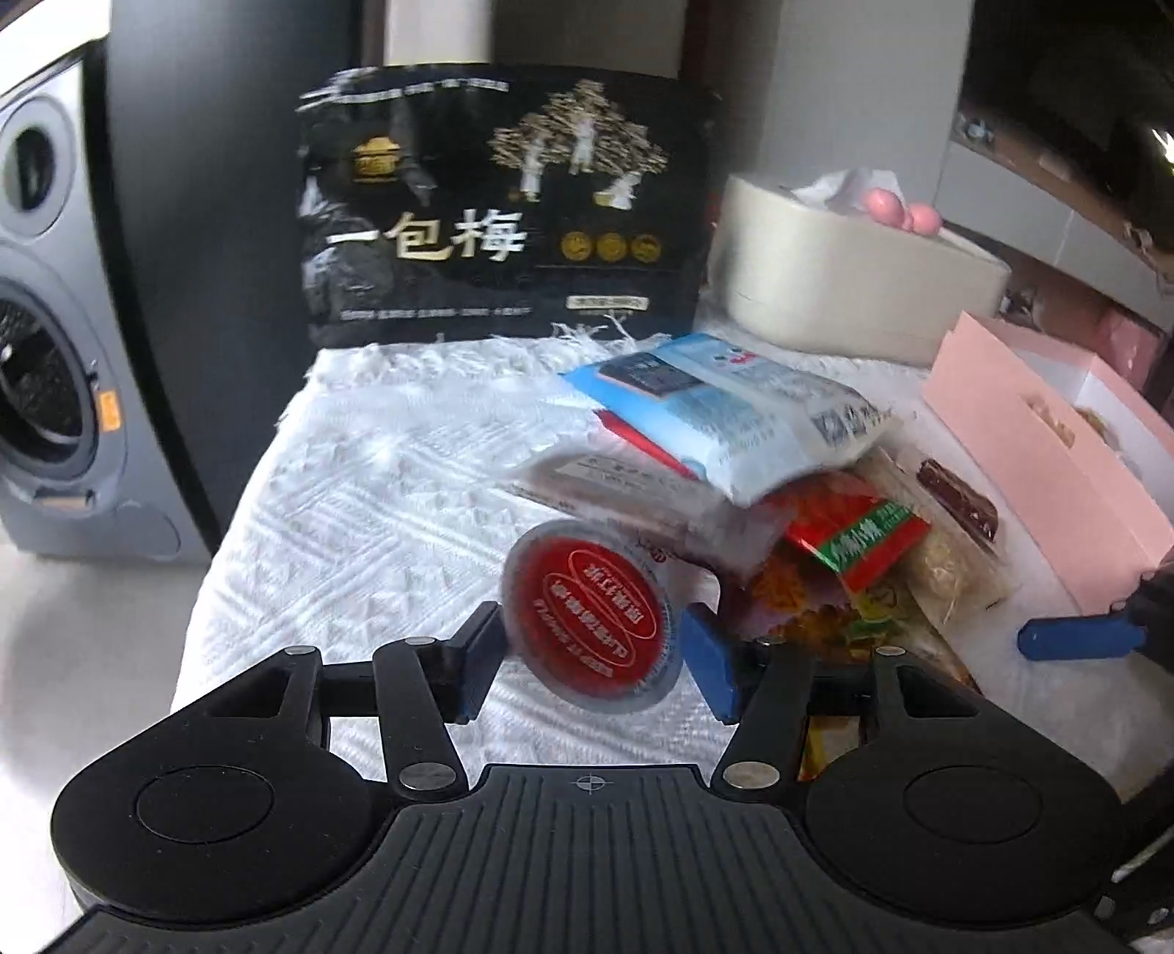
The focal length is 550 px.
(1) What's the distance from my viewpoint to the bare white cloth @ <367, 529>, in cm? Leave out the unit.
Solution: 18.6
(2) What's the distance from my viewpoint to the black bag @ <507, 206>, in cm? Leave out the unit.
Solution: 26.8
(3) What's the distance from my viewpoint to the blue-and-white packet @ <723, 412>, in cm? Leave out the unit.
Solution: 20.5
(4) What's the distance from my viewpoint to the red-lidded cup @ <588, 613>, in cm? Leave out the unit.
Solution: 13.1
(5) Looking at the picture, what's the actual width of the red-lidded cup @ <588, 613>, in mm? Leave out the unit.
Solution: 42
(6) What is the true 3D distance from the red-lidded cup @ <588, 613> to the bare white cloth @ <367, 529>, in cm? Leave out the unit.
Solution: 9.7
